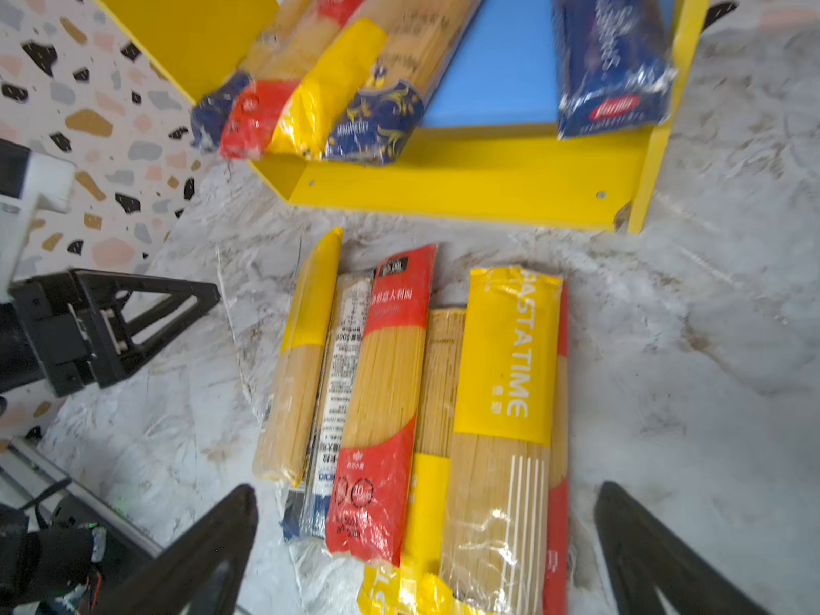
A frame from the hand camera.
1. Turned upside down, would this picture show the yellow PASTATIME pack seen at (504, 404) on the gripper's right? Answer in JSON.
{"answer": "no"}
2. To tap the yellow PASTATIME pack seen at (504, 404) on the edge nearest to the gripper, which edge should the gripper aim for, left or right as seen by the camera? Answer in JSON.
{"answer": "left"}
